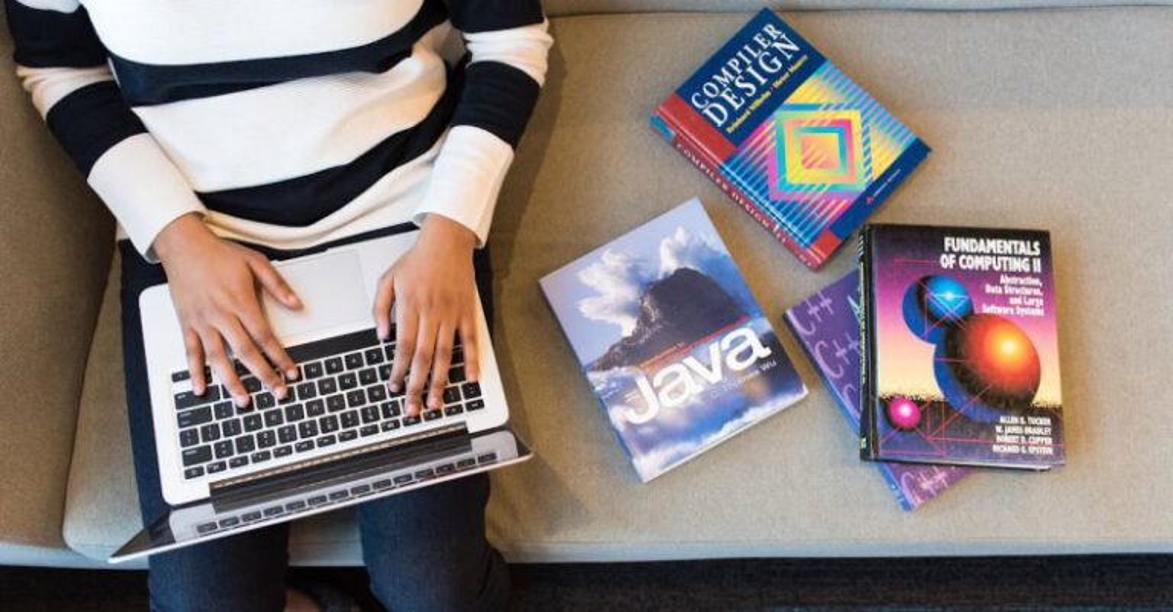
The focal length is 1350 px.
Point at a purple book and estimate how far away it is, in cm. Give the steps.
Position in the image: (842, 379)
Opposite edges: (811, 296), (924, 501)
Size in the image = sqrt((924 - 811)^2 + (501 - 296)^2) = 234 px
True size: about 23.6 cm
Distance from the camera = focal length * true size / size in the image = 1350 * 23.6 / 234 = 136.2 cm
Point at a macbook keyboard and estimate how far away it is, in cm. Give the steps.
Position in the image: (309, 406)
Opposite edges: (180, 434), (465, 376)
Size in the image = sqrt((465 - 180)^2 + (434 - 376)^2) = 291 px
True size: about 26.5 cm
Distance from the camera = focal length * true size / size in the image = 1350 * 26.5 / 291 = 122.9 cm
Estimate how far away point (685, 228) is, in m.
1.403
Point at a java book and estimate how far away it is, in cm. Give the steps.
Position in the image: (672, 341)
Opposite edges: (614, 240), (727, 435)
Size in the image = sqrt((727 - 614)^2 + (435 - 240)^2) = 225 px
True size: about 22.8 cm
Distance from the camera = focal length * true size / size in the image = 1350 * 22.8 / 225 = 136.8 cm
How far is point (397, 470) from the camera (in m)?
1.205
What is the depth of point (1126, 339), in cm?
136.9
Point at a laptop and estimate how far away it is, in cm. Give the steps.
Position in the image: (315, 414)
Opposite edges: (159, 454), (495, 362)
Size in the image = sqrt((495 - 159)^2 + (454 - 362)^2) = 348 px
True size: about 31.7 cm
Distance from the camera = focal length * true size / size in the image = 1350 * 31.7 / 348 = 123.0 cm
